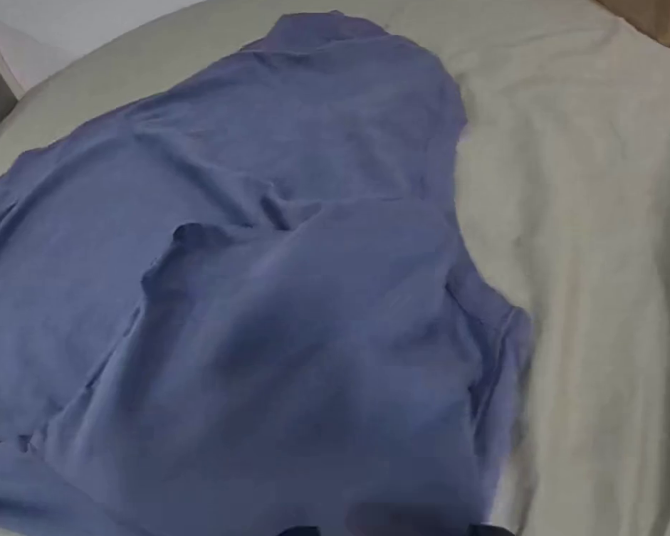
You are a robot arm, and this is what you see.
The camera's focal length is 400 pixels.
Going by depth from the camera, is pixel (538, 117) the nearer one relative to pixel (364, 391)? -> No.
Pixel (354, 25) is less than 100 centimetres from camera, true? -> Yes.
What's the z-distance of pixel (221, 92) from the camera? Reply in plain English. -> The distance from the camera to pixel (221, 92) comes out to 41.3 centimetres.
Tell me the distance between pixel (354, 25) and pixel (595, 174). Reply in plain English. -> The segment joining pixel (354, 25) and pixel (595, 174) has a length of 37.8 centimetres.
